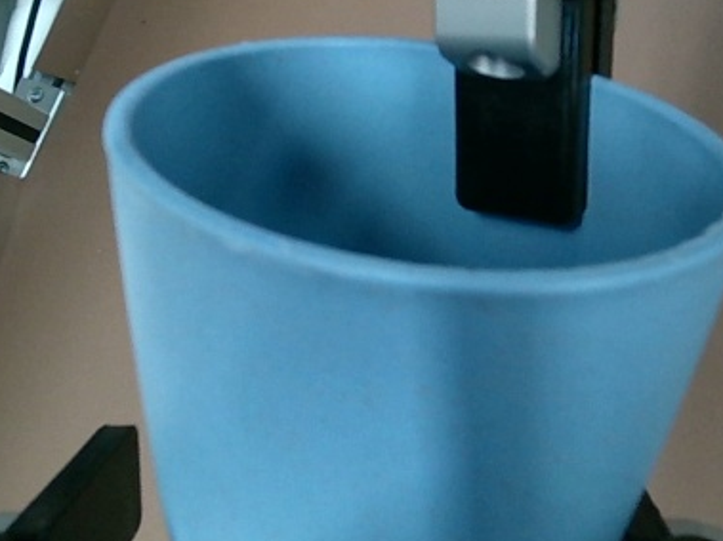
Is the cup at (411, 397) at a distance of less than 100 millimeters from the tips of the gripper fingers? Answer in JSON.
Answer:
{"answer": true}
